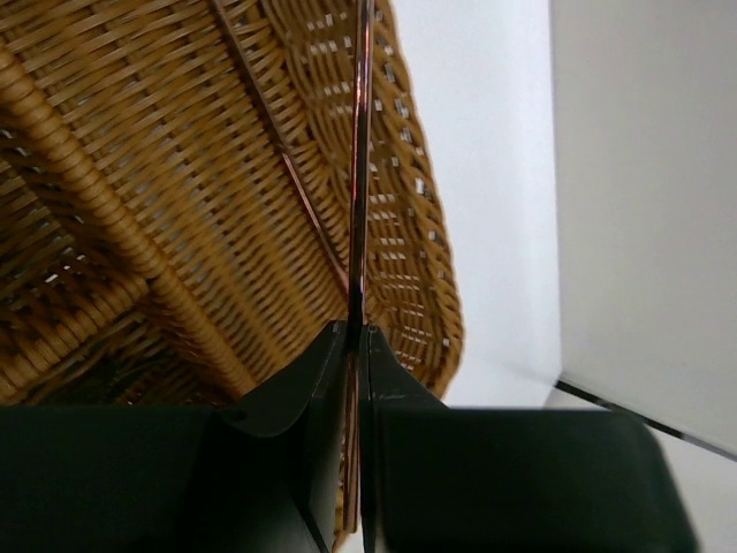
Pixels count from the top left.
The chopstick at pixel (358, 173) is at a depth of 12.5 cm.
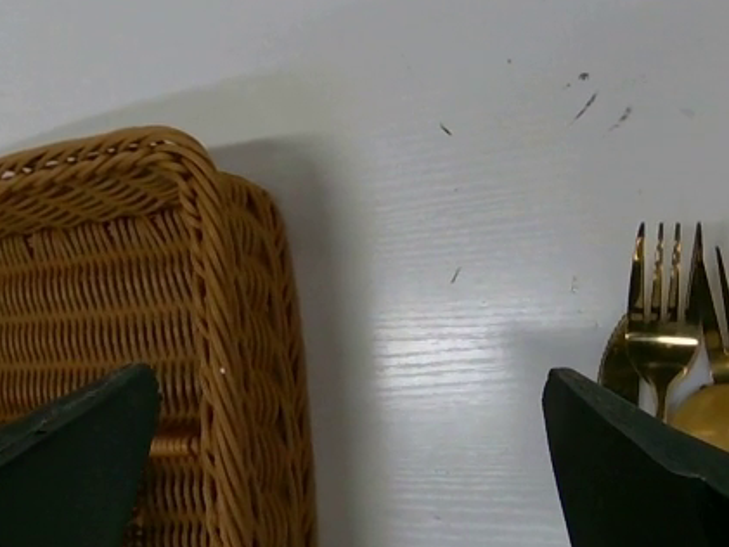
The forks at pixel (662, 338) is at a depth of 23.4 cm.
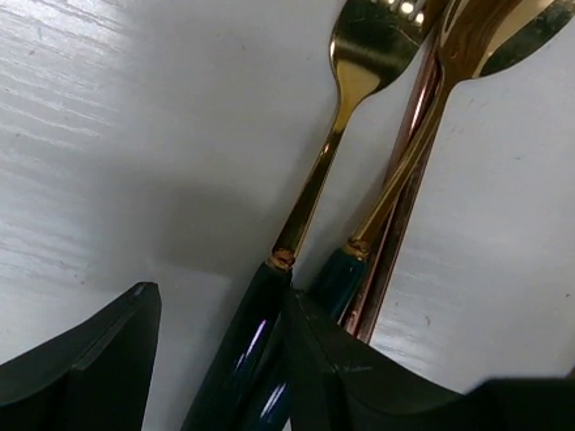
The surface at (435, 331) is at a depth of 17.5 cm.
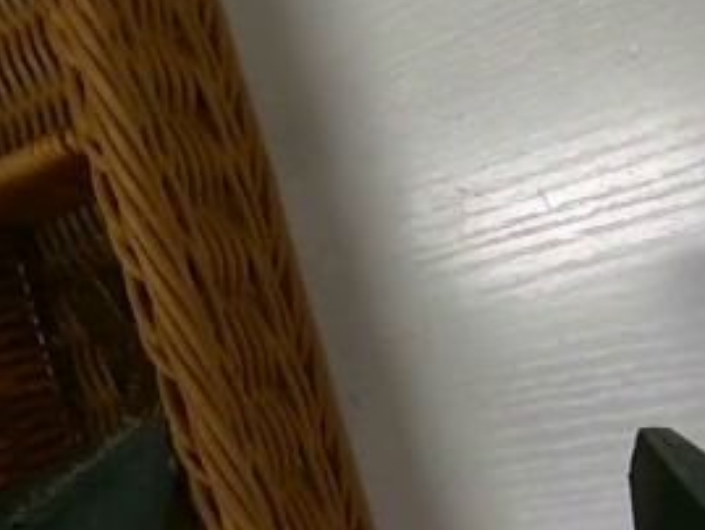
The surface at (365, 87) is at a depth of 28.7 cm.
